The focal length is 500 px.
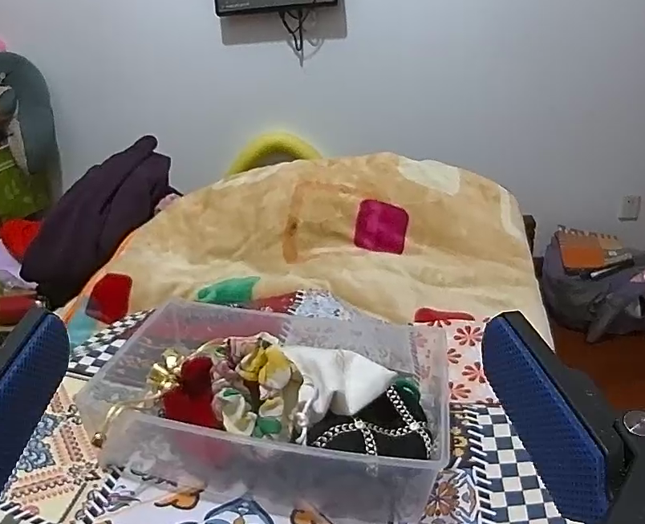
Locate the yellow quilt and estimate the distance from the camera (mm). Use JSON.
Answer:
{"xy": [327, 222], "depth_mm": 806}

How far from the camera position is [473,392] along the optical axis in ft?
1.69

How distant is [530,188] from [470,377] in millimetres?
1221

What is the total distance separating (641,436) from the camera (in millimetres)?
67

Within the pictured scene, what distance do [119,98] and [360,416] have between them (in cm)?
163.6

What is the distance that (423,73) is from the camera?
145.1cm

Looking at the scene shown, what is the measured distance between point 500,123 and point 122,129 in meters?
1.33

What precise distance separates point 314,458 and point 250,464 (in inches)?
1.79

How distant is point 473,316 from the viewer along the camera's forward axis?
652mm

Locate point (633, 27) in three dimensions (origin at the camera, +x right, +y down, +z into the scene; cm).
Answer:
(105.3, -70.5, 126.4)

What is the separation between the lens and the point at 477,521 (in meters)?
0.31

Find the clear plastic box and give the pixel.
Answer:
(263, 451)

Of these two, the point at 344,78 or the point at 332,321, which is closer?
the point at 332,321

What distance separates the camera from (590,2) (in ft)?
4.12

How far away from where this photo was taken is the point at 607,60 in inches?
52.45

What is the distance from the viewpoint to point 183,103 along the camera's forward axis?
159.8cm

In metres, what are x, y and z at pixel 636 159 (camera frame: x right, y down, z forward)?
(1.112, -0.306, 1.463)

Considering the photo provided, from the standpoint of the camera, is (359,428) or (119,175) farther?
(119,175)

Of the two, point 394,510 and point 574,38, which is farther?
point 574,38
